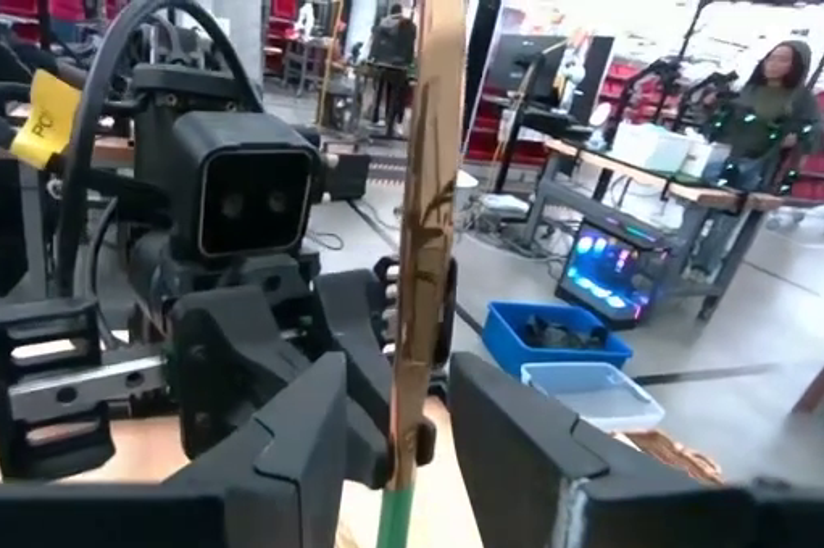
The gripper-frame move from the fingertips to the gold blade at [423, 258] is 0.5 cm to the right, 2.3 cm up and 0.9 cm forward.
